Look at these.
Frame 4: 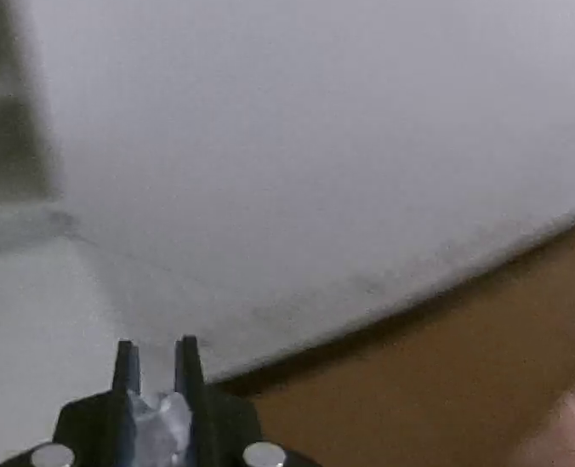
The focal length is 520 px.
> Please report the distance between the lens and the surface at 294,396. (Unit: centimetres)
approximately 103.7 centimetres
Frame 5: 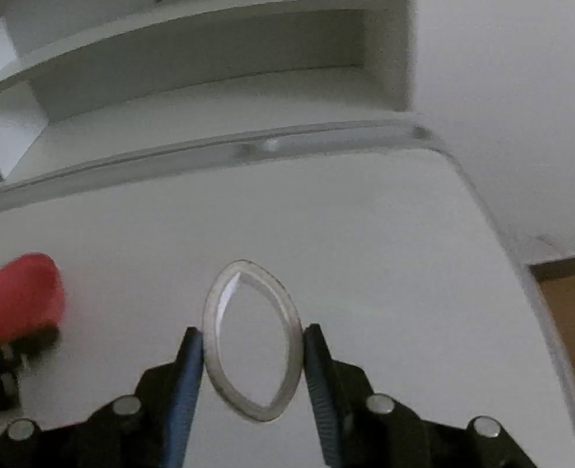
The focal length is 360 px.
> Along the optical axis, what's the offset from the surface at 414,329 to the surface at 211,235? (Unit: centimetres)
approximately 6.3 centimetres
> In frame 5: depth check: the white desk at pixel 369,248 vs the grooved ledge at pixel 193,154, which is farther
the grooved ledge
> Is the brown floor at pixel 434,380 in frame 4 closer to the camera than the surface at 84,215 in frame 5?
no
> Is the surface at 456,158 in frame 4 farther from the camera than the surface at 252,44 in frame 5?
yes
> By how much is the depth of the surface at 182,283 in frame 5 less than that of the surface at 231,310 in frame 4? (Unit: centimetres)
65.7 centimetres
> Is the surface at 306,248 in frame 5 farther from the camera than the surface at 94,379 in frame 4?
no
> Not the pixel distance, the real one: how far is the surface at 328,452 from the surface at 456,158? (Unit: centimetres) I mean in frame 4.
approximately 60.2 centimetres
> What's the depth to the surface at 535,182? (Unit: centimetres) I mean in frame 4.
approximately 120.9 centimetres
